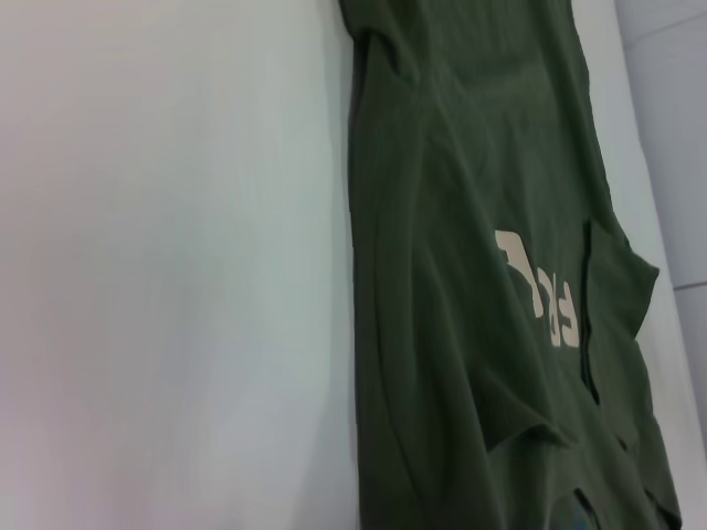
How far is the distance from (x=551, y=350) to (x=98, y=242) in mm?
275

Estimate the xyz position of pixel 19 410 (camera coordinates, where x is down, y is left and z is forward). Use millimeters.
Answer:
(26, 61, 126)

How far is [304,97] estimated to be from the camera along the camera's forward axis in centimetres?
23.4

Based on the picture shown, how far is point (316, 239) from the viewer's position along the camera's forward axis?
22.2 centimetres

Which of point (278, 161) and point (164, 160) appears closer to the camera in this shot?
point (164, 160)

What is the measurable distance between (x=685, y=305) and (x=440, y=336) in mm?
753

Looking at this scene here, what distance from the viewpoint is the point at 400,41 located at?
10.70 inches

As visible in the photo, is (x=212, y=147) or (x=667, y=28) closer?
(x=212, y=147)

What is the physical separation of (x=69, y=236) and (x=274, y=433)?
0.252 feet

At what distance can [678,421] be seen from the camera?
0.706 metres

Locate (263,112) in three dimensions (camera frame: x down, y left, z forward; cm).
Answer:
(-5.0, 2.6, 21.2)

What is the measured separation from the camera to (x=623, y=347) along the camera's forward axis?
1.693 feet

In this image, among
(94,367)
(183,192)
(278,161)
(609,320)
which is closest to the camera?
(94,367)

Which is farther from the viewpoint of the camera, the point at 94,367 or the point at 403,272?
the point at 403,272

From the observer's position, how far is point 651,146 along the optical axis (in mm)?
944

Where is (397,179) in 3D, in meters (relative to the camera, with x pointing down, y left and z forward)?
(-0.035, -0.020, 0.258)

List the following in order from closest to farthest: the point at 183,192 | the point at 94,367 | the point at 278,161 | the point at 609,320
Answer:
the point at 94,367 → the point at 183,192 → the point at 278,161 → the point at 609,320

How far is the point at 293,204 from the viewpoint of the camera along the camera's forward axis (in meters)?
0.215

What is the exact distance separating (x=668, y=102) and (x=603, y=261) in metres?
0.545

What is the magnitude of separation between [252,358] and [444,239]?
12.5cm

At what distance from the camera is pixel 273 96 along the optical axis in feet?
0.718

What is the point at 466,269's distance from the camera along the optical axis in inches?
11.37

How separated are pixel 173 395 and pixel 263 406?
0.104 ft
